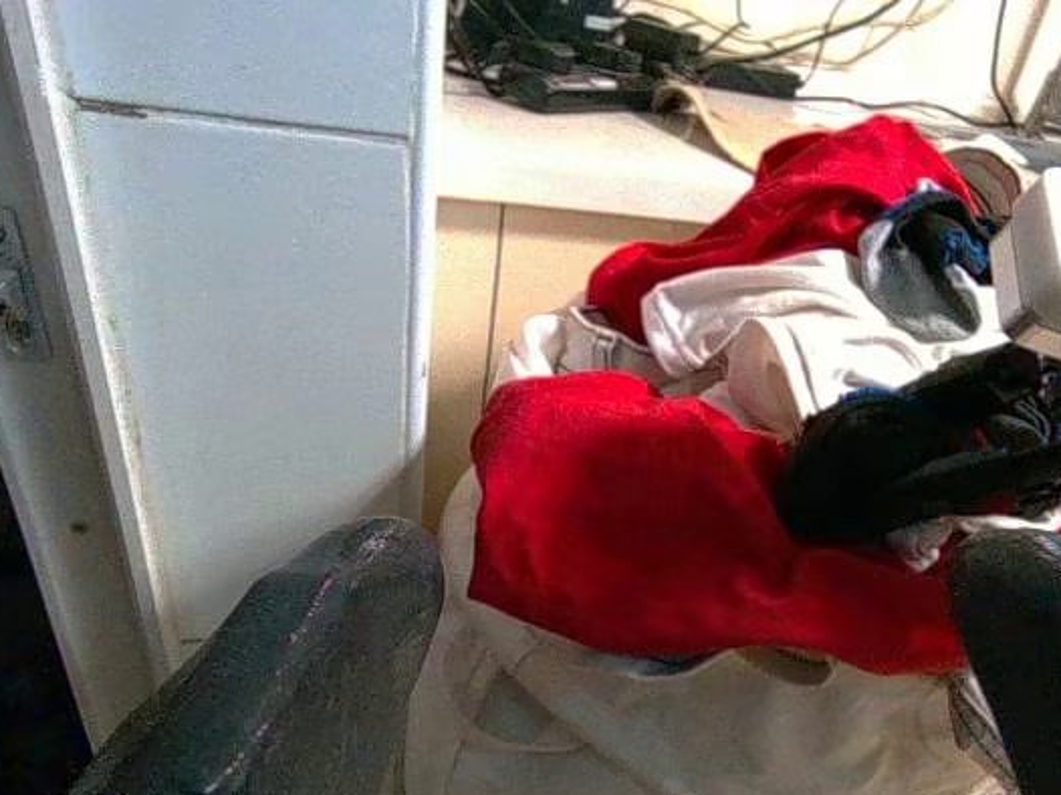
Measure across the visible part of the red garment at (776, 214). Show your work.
Actual span ≈ 21.5 cm
Edges: (588, 290), (935, 151)
Span in the image = √((935 - 588)² + (290 - 151)²) = 374 px
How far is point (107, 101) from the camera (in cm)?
29.0
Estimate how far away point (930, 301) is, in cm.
37.9
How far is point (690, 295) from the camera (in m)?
0.399
